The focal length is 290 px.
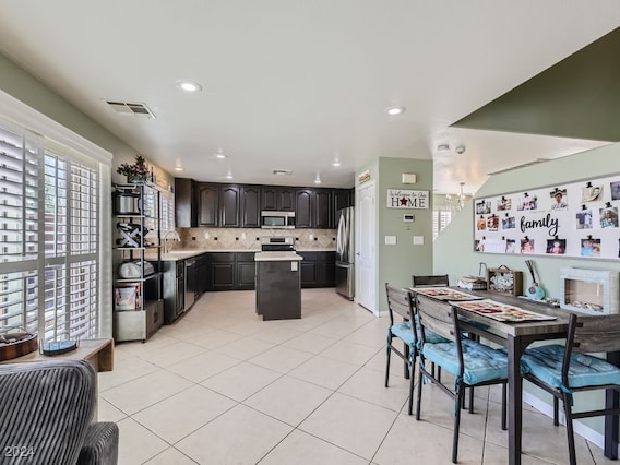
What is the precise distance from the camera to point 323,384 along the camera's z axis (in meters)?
2.47

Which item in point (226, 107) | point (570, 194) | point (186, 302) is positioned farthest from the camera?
point (186, 302)

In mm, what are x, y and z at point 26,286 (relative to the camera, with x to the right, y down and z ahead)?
(-1989, 380, 2153)

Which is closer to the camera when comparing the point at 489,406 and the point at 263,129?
the point at 489,406

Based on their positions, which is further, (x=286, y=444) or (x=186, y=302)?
(x=186, y=302)

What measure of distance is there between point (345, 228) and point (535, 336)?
4355 mm

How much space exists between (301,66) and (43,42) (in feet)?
5.20

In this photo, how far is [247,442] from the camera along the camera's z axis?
1801mm

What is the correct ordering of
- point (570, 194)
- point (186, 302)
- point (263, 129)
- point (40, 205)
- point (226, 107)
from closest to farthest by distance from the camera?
point (570, 194) < point (40, 205) < point (226, 107) < point (263, 129) < point (186, 302)

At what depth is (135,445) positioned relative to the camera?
5.91 ft

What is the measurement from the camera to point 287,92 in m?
2.44

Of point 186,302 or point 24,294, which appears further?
point 186,302

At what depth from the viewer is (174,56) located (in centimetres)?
198

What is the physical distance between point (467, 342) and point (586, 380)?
0.64 m

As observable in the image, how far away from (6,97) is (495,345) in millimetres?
4164

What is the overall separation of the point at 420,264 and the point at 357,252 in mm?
1206

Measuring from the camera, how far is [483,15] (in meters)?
1.52

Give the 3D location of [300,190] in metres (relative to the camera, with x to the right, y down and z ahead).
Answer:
(-0.20, -1.00, 6.96)

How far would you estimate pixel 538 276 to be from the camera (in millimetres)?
2141

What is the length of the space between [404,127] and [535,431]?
2.81m

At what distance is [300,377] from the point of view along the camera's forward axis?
2.62 m

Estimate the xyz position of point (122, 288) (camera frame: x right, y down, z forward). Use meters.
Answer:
(-2.14, 0.64, 3.46)

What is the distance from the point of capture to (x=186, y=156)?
4523 mm
